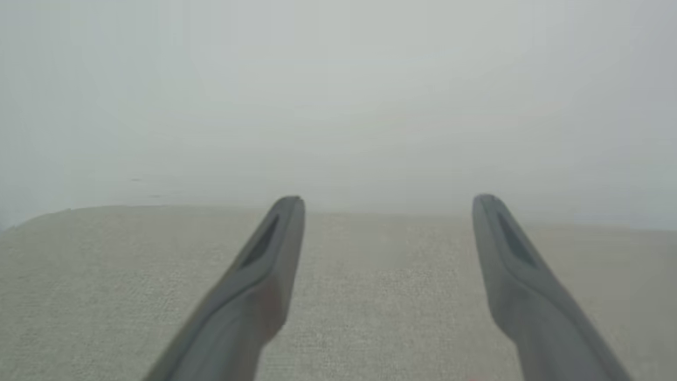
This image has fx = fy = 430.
I'm trying to tell which is farther from the camera, the spot at pixel (x=75, y=271) or the spot at pixel (x=18, y=181). Return JSON.
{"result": "spot at pixel (x=18, y=181)"}
I'm trying to tell which is farther from the camera, the spot at pixel (x=3, y=135) or the spot at pixel (x=418, y=367). Return JSON.
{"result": "spot at pixel (x=3, y=135)"}
I'm trying to tell which is farther from the camera, the spot at pixel (x=657, y=328) or the spot at pixel (x=126, y=248). Return JSON.
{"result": "spot at pixel (x=126, y=248)"}
